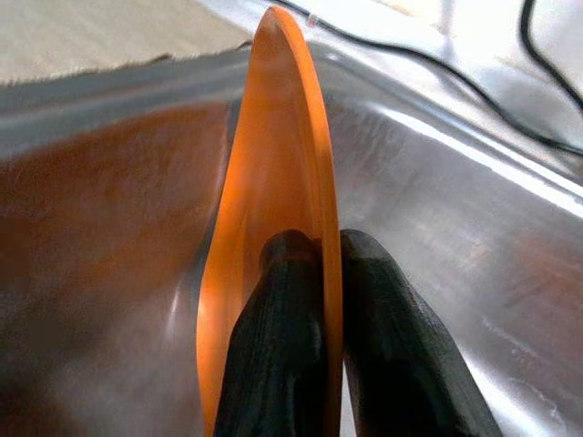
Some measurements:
- How much distance separates the camera from the spot at <186, 78>? Report lengths in meters.
- 0.194 m
- the spot at <155, 87> or the spot at <474, 86> nearer to camera
- the spot at <155, 87>
- Estimate the camera's range to the spot at <289, 302>. Report lengths in meters.
- 0.063 m
- How far are the spot at <155, 87> and the spot at <185, 184> from each other? Report lengths in meters.
- 0.049 m
- does the spot at <396, 232> exceed 0.7 m in distance from the camera
- no
- Is it the spot at <185, 184> or the spot at <192, 58> that's farther from the camera?
- the spot at <192, 58>
- If I drew a straight line from the spot at <289, 302> to the spot at <396, 232>, how long would it be? Report lengths in meters.
- 0.245 m
